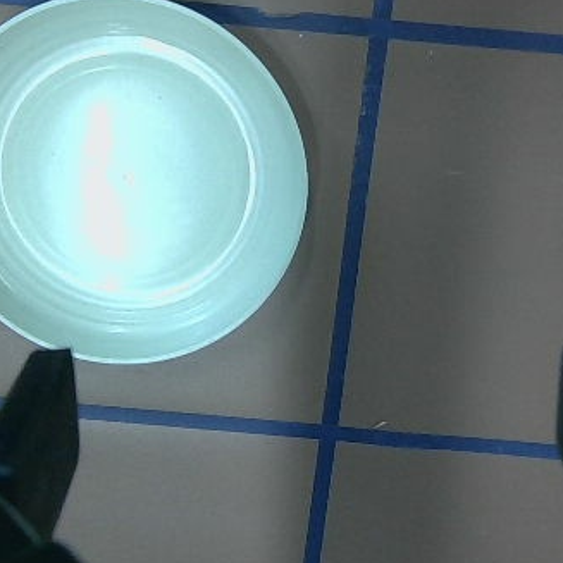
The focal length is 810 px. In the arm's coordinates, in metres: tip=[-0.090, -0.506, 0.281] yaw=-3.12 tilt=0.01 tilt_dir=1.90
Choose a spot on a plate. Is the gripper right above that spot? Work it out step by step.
Plate: at (116, 155)
Going straight down, the gripper lands at: (291, 138)
Offset right in the image ≈ -0.093 m
Offset up in the image ≈ -0.010 m
Image right, in the arm's axes = (cos(yaw), sin(yaw)) = (cos(-3.12), sin(-3.12)) = (-1.000, -0.022)
Image up, in the arm's axes = (-sin(yaw), cos(yaw)) = (0.022, -1.000)
Move = offset right × image right + offset up × image up = -0.093 × (-1.000, -0.022) + (-0.010) × (0.022, -1.000) = (0.093, 0.012) m
Goal = tip + move = (-0.090, -0.506) + (0.093, 0.012) = (0.003, -0.494) m
Distance to move = √(0.093² + 0.012²) = 0.094 m
Lined up (within 0.02 m)? 0.094 ≥ 0.02, so no
